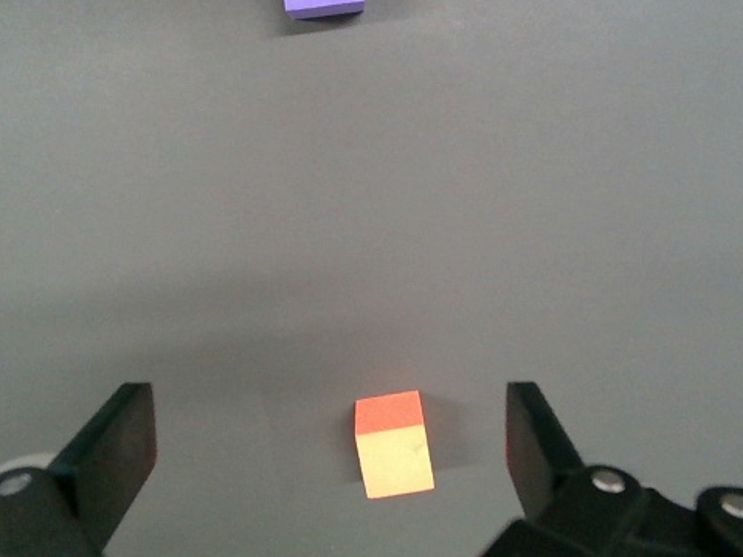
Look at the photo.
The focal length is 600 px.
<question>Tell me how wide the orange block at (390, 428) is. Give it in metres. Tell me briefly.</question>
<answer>0.059 metres wide.</answer>
